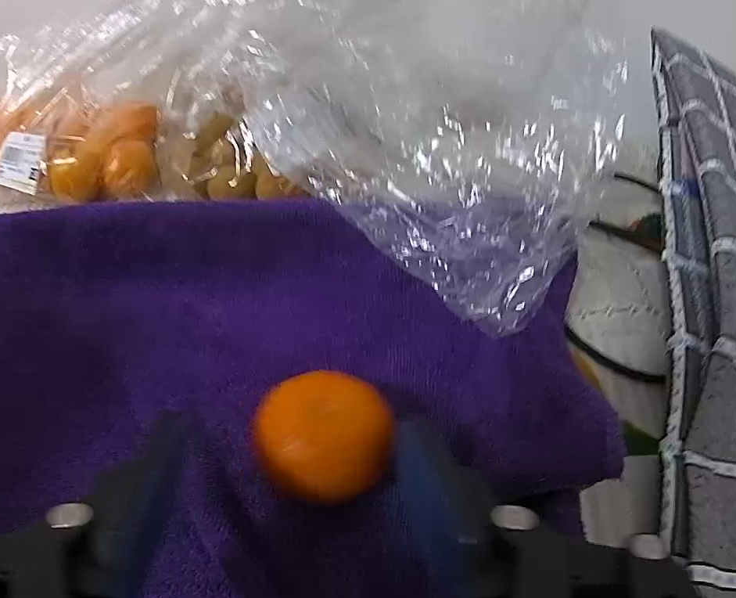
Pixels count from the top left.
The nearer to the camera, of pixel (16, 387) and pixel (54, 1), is pixel (16, 387).
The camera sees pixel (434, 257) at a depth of 166 millimetres.
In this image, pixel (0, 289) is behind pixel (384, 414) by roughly 46 millimetres.
